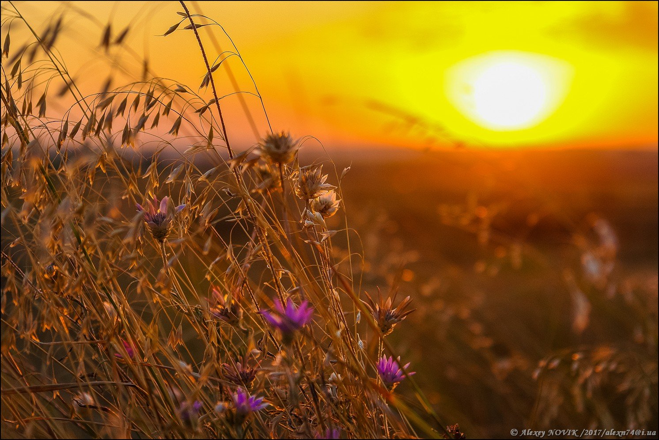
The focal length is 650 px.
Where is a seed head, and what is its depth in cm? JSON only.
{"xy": [388, 311], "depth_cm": 44.6}
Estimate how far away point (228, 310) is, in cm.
42.3
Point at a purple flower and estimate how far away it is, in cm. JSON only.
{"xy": [289, 316], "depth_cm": 38.1}
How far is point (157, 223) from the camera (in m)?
0.46
